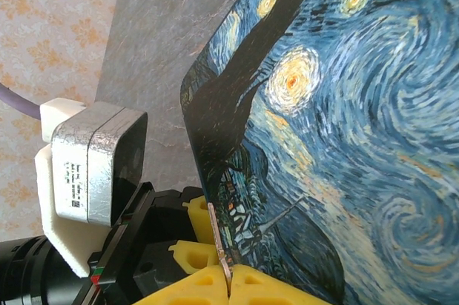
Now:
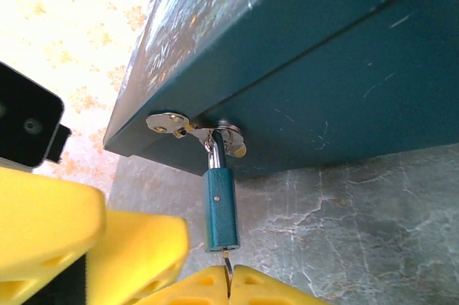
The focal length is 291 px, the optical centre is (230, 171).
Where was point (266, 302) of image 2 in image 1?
moved
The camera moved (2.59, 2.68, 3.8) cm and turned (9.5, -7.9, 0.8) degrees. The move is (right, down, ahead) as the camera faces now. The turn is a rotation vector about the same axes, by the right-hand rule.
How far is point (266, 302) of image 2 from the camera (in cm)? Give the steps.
Same point in image 1: it moved, so can't triangulate
Estimated depth ≈ 7.2 cm
